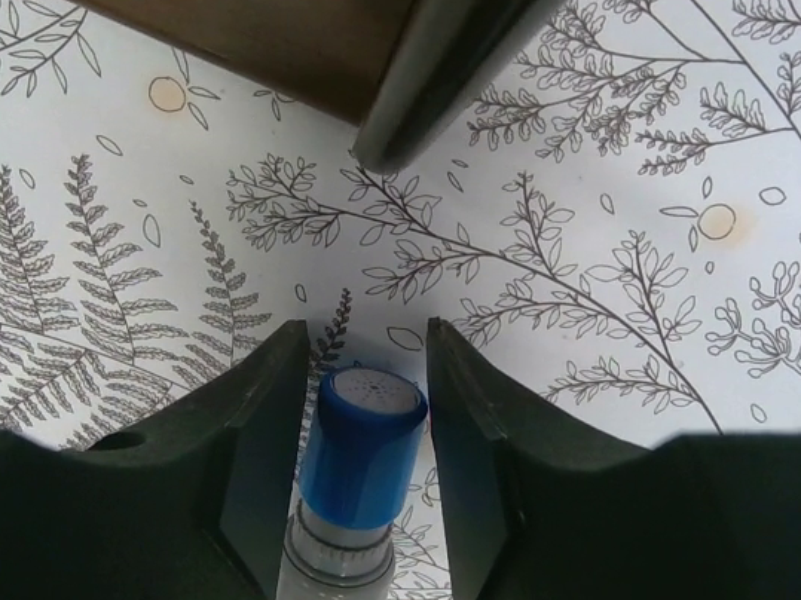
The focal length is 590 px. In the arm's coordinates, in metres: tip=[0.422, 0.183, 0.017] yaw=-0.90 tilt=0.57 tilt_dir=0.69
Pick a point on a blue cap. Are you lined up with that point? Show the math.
Blue cap: pixel (372, 410)
Going straight down, the gripper lands at: (365, 327)
Offset right in the image ≈ 0.002 m
Offset up in the image ≈ -0.005 m
Image right, in the arm's axes = (cos(yaw), sin(yaw)) = (cos(-0.90), sin(-0.90)) = (0.622, -0.783)
Image up, in the arm's axes = (-sin(yaw), cos(yaw)) = (0.783, 0.622)
Move = offset right × image right + offset up × image up = 0.002 × (0.622, -0.783) + (-0.005) × (0.783, 0.622) = (-0.003, -0.005) m
Goal = tip + move = (0.422, 0.183) + (-0.003, -0.005) = (0.419, 0.178) m
Distance to move = √((-0.003)² + (-0.005)²) = 0.006 m
Lined up (within 0.02 m)? 0.006 < 0.02, so yes
